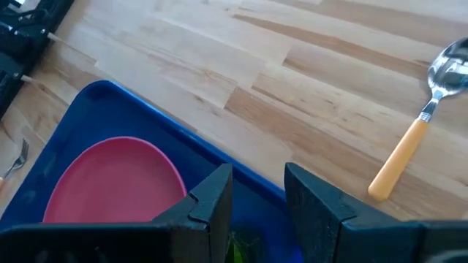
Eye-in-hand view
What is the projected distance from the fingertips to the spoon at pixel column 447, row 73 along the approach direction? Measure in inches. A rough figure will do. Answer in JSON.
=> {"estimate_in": 6}
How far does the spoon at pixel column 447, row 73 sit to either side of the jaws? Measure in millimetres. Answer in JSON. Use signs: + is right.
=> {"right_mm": 211}
